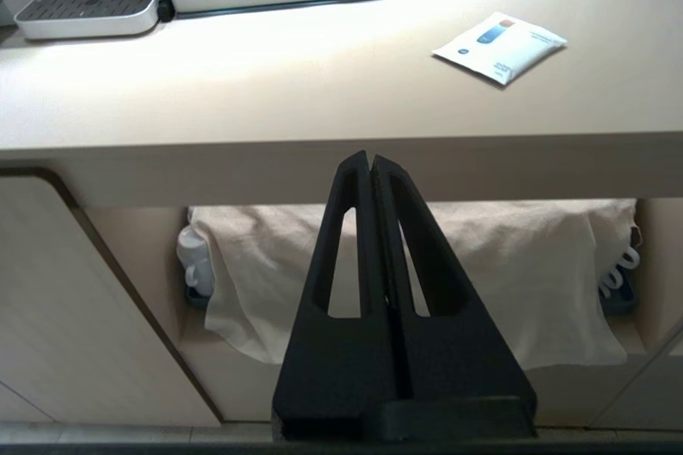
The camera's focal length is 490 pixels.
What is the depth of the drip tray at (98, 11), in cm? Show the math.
Actual span ≈ 19.4 cm
Opposite edges: (15, 17), (157, 8)
Span in pixels = √((157 − 15)² + (17 − 8)²) = 142 px
Depth = focal length × actual span ÷ span in pixels = 490 × 19.4 ÷ 142 = 66.9 cm
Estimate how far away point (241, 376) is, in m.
0.947
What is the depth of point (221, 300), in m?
0.870
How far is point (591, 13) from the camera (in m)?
0.614
